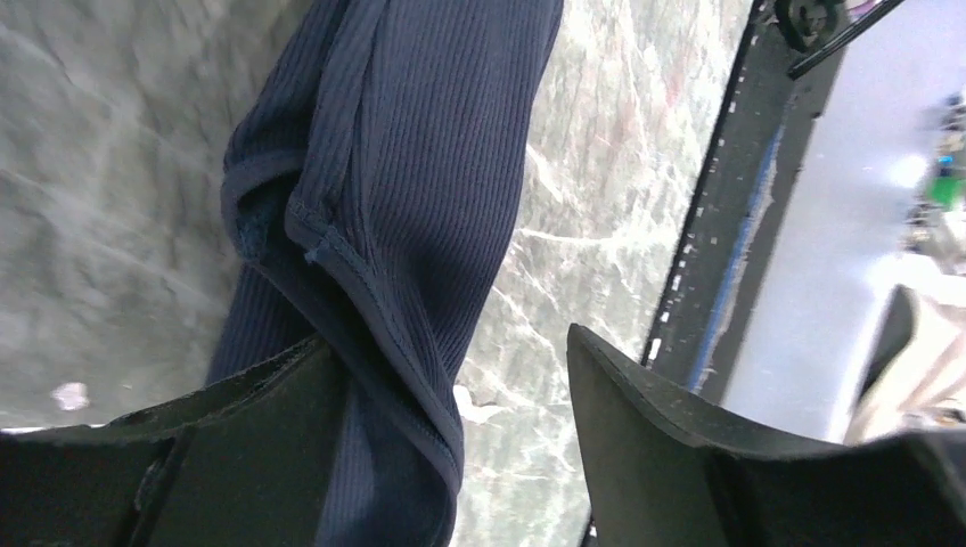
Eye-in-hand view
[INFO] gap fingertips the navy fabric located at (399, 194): 4.5 cm
